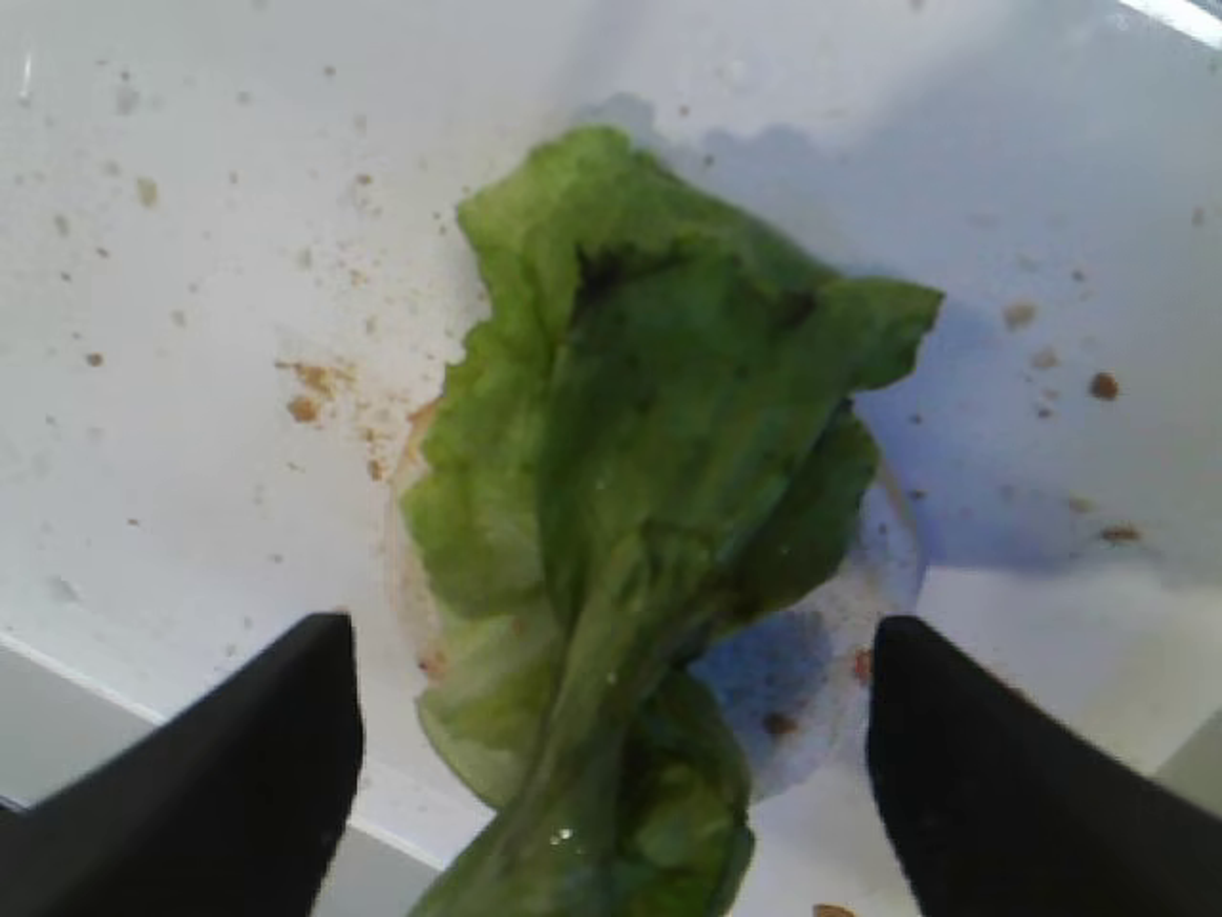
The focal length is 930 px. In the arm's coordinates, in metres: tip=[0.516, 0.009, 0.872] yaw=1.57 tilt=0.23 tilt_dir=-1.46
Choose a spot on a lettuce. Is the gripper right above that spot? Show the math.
Lettuce: at (650, 554)
Going straight down, the gripper lands at: (614, 687)
Error right in the picture ≈ 0.004 m
Error up in the picture ≈ 0.022 m
Picture right, in the arm's axes = (cos(yaw), sin(yaw)) = (cos(1.57), sin(1.57)) = (0.001, 1.000)
Picture up, in the arm's axes = (-sin(yaw), cos(yaw)) = (-1.000, 0.001)
Move = error right · picture right + error up · picture up = 0.004 · (0.001, 1.000) + 0.022 · (-1.000, 0.001) = (-0.022, 0.004) m
Goal = tip + move = (0.516, 0.009) + (-0.022, 0.004) = (0.494, 0.013) m
Distance to move = √((-0.022)² + 0.004²) = 0.022 m
Lined up (within 0.02 m)? 0.022 ≥ 0.02, so no
